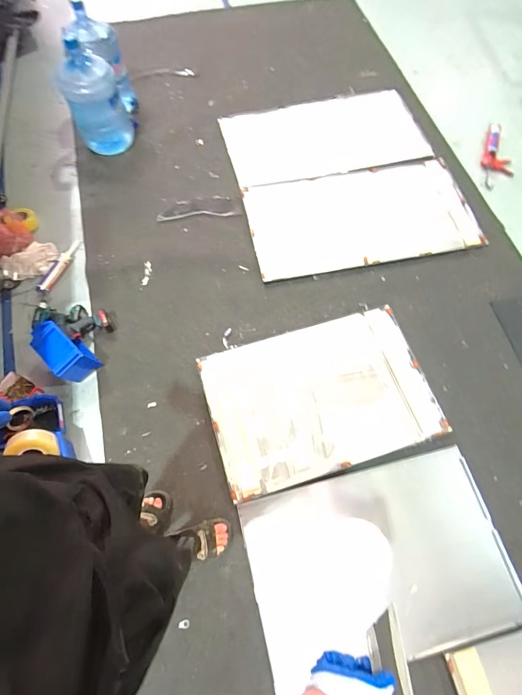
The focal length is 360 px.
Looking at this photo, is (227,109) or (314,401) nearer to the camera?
(314,401)

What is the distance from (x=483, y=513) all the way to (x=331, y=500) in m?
0.523

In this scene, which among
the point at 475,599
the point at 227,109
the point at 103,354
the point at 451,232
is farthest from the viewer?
the point at 227,109

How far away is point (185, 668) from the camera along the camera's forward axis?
1.060 m

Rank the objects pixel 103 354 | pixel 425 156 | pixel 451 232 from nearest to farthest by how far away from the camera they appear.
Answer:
pixel 103 354 < pixel 451 232 < pixel 425 156

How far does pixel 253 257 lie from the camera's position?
1633 millimetres

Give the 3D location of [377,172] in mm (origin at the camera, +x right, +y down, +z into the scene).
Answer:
(584, -875, 1800)

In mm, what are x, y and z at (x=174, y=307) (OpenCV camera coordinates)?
(-368, -173, 1539)

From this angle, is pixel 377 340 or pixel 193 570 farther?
pixel 377 340

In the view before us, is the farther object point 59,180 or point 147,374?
point 59,180

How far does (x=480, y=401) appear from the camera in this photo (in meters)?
1.410

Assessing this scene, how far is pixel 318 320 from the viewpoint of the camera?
1.521 m

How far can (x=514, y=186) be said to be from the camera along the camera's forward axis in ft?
5.765

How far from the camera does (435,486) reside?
50.17 inches

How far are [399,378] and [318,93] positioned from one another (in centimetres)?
196.1

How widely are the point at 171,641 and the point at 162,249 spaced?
145.4 cm

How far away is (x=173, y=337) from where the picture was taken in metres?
1.488

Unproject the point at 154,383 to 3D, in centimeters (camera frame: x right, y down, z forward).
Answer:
(-42.2, 14.1, 142.5)

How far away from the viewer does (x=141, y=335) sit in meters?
1.497

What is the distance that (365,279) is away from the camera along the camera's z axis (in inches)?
61.80

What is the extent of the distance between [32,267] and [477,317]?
192.9cm

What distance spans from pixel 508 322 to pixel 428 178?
80.5cm

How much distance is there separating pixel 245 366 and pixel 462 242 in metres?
1.113
